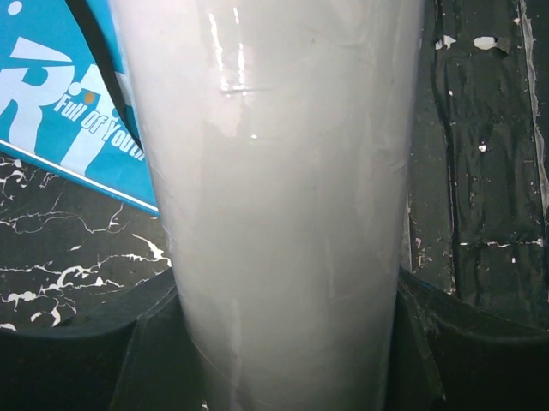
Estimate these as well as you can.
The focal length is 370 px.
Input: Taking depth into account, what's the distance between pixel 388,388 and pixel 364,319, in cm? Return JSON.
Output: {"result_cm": 3.0}
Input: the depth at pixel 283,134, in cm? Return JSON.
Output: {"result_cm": 6.6}
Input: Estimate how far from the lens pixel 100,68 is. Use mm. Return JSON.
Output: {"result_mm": 355}
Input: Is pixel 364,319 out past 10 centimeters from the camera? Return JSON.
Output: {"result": false}
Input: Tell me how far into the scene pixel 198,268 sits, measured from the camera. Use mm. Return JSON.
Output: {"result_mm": 80}
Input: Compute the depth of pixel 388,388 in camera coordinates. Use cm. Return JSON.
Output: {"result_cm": 10.0}
